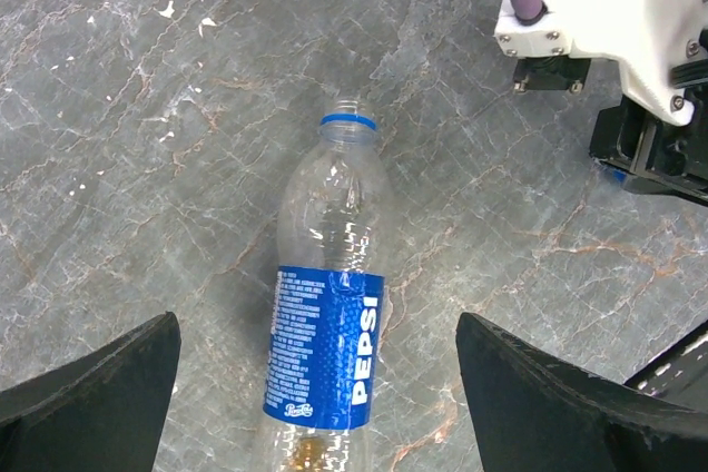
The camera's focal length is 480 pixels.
Prompt: Which way, and how far, should the hand shift sideways to be centered on the bottle near (334, 223)?
Response: right 0.8 cm

Prompt: Would moving the gripper 19 cm in its pointing direction leave it still before the bottle near (334, 223)?
Options: No | Yes
Response: No

